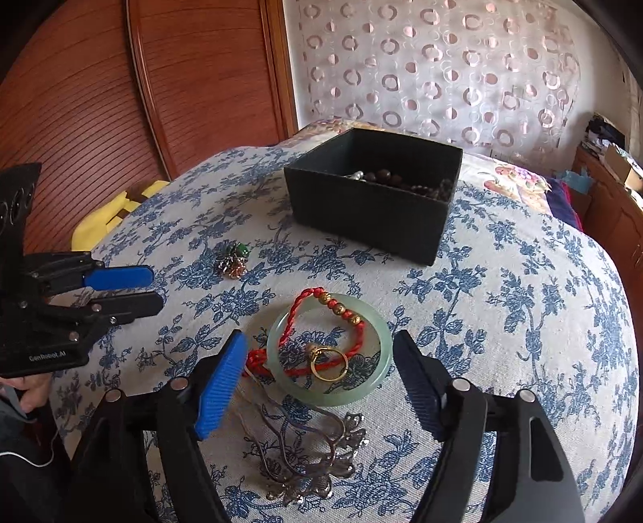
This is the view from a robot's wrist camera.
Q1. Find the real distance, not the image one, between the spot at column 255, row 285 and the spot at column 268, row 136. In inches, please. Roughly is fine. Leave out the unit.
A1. 49

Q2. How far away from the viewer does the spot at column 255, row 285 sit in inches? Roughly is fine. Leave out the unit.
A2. 7

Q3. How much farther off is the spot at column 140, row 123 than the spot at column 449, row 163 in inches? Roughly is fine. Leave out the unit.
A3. 14

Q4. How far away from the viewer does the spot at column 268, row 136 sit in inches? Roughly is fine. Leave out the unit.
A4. 46

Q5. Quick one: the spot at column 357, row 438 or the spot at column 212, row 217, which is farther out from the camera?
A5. spot at column 212, row 217

